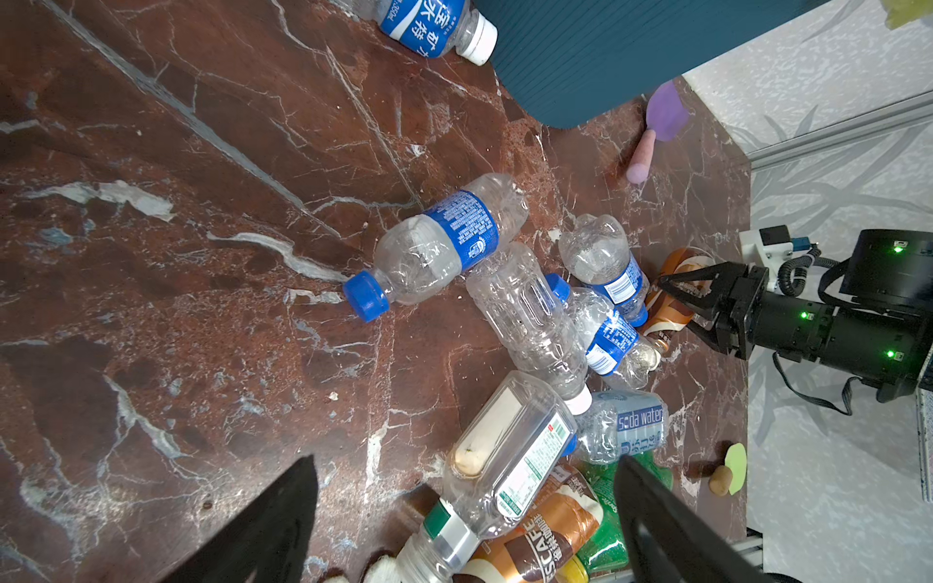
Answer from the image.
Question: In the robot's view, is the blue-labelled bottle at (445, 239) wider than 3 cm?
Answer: Yes

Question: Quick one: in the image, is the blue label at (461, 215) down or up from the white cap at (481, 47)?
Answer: Down

